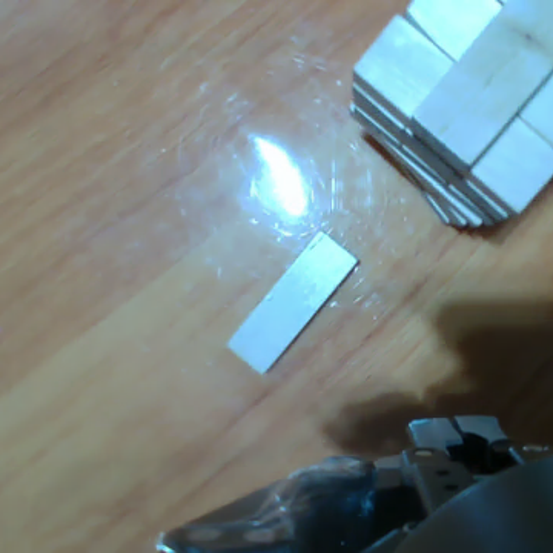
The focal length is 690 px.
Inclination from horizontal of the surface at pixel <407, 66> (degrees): 11
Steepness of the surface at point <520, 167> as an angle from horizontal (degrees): 3
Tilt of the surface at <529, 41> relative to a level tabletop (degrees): 2
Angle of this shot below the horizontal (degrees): 84
